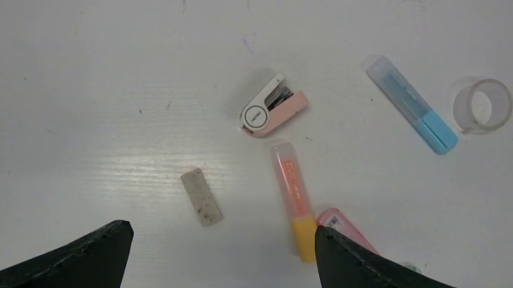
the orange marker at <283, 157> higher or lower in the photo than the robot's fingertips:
Higher.
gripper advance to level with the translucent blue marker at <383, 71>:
22.8 cm.
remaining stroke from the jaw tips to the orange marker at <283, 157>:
15.5 cm.
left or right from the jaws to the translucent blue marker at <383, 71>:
Right.
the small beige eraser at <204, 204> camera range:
32.7 cm.
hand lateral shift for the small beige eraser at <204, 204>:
Left: 2.4 cm.
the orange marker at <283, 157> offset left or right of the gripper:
Right: 5.2 cm.
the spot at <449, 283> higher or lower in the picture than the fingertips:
Lower.
